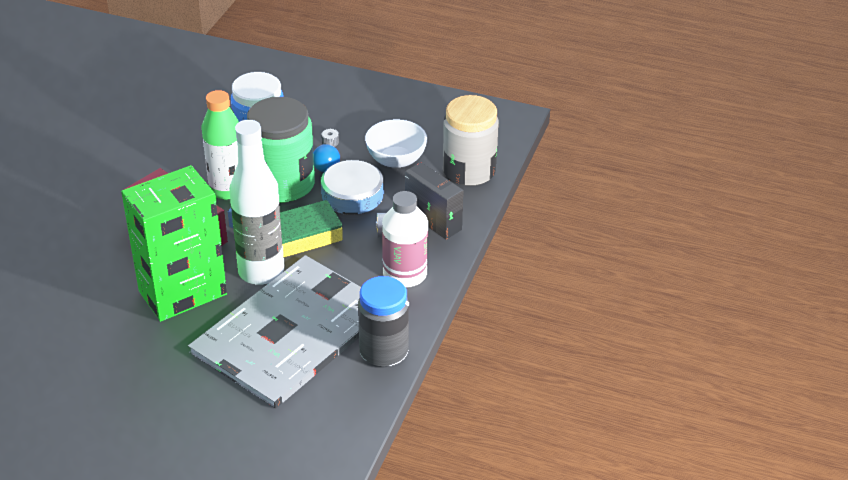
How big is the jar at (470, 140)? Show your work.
Real span ~ 12.5 cm
Opposite edges: (470, 95), (470, 185)
Span in pixels = 185 - 95 = 90 px
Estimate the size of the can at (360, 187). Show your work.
Real span ~ 8.3 cm
Opposite edges: (321, 187), (382, 187)
Span in pixels = 382 - 321 = 61 px
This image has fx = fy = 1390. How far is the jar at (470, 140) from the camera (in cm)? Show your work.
Distance = focal length * real span / span in pixels = 1390 * 12.5 / 90 = 193.1 cm
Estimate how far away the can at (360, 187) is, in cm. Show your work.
Distance = focal length * real span / span in pixels = 1390 * 8.3 / 61 = 189.1 cm
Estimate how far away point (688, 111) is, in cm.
314.1
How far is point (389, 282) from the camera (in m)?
1.658
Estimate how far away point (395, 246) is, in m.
1.758
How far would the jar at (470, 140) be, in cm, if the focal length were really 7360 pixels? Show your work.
Distance = focal length * real span / span in pixels = 7360 * 12.5 / 90 = 1022.2 cm
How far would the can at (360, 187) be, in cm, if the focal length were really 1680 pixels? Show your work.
Distance = focal length * real span / span in pixels = 1680 * 8.3 / 61 = 228.6 cm
